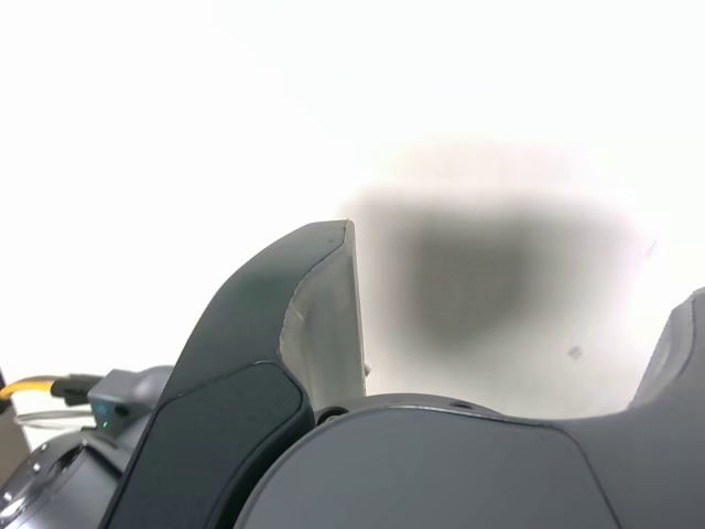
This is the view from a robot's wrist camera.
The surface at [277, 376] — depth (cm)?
It's about 7.1 centimetres away.
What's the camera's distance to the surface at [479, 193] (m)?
Approximately 0.236 metres.
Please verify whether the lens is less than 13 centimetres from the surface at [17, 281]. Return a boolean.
False
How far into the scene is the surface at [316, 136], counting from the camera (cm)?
It's about 23.7 centimetres away.
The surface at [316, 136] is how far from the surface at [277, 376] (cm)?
18.9 centimetres or so.
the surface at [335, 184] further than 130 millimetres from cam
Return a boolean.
True
